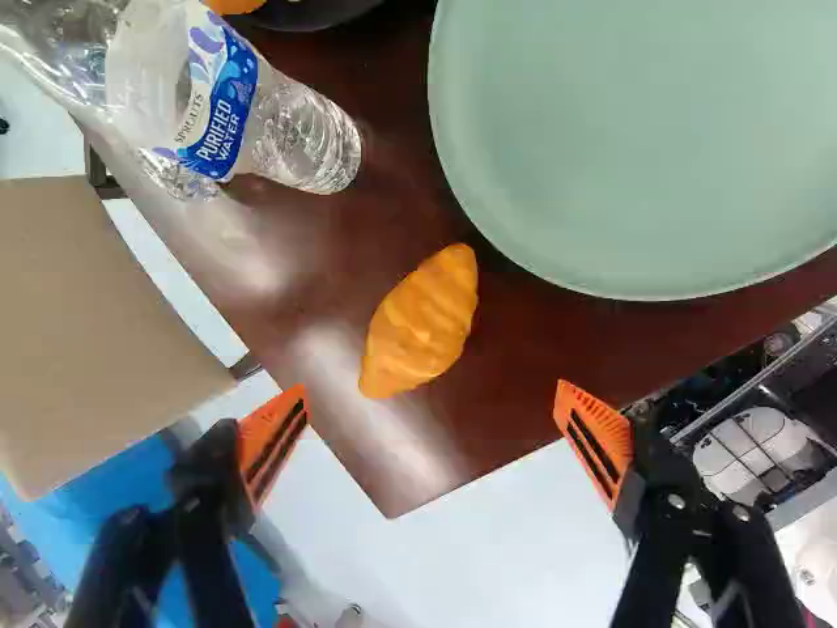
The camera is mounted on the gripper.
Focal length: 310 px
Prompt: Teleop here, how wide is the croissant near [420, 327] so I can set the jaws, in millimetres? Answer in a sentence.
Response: The croissant near [420, 327] is roughly 66 mm across.

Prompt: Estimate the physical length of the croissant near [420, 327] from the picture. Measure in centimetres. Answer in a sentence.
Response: The actual length of the croissant near [420, 327] is close to 13.1 cm.

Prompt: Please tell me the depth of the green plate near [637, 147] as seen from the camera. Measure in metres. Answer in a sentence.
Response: In this image, the depth of the green plate near [637, 147] is roughly 0.174 m.

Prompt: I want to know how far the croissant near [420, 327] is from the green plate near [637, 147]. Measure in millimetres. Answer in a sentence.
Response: distance from the croissant near [420, 327] to the green plate near [637, 147] is roughly 163 mm

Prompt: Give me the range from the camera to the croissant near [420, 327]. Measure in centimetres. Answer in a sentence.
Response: Seen from the camera, the croissant near [420, 327] lies at a depth of 20.5 cm.

